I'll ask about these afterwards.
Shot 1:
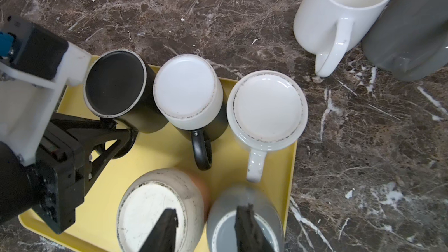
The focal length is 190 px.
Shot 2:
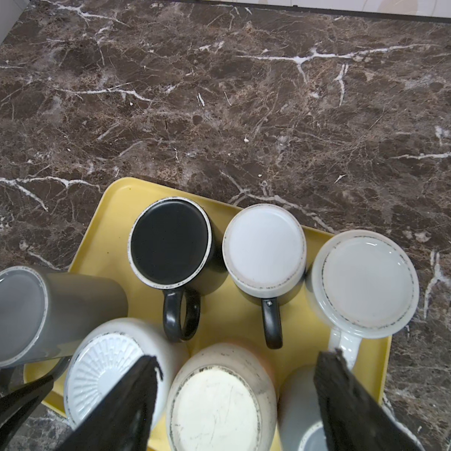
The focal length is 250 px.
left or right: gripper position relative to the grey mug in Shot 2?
Right.

